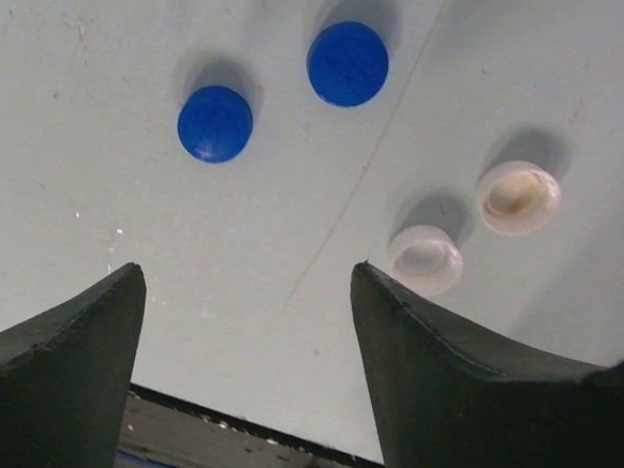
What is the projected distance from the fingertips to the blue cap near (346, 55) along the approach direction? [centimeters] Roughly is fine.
~7 centimeters

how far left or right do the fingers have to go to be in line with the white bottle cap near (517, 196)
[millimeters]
right: 116 millimeters

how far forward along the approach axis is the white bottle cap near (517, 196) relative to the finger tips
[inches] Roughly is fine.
~2 inches

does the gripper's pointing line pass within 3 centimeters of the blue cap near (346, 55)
no

